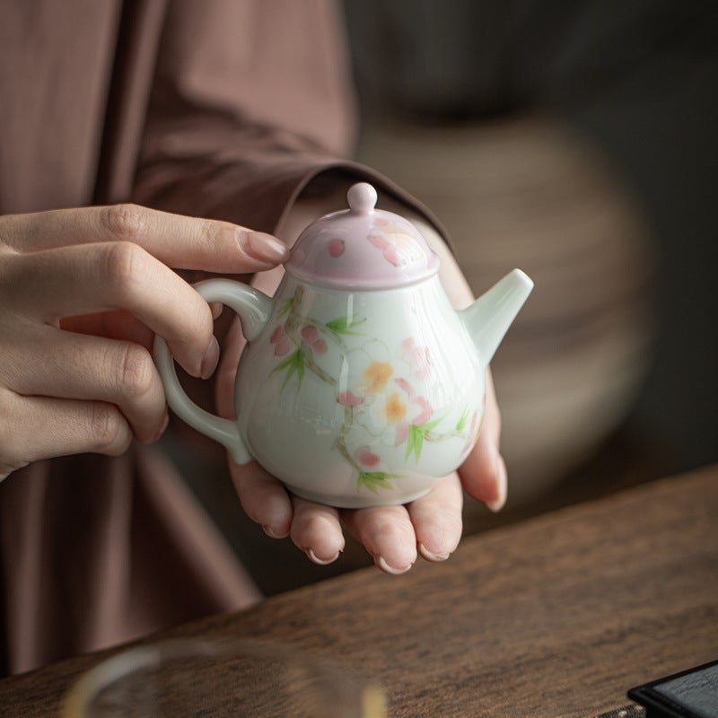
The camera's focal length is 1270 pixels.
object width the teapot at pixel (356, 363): 10.4 cm.
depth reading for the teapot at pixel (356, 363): 38.0 cm.
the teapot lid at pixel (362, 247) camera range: 38.2 cm.
